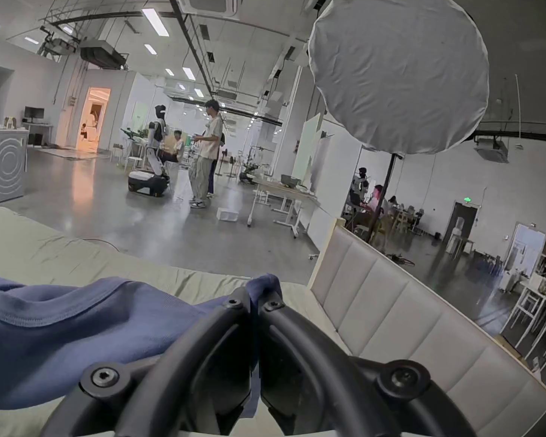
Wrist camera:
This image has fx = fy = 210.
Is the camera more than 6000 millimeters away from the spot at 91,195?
No
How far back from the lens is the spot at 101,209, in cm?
Its depth is about 221.0 centimeters.
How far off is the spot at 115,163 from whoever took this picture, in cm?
479.2 centimeters from the camera.
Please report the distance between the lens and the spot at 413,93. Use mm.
Estimated at 661 millimeters.
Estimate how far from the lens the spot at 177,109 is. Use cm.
621.6 centimeters from the camera.
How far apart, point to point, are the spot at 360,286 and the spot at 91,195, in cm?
361.0 centimeters or so.
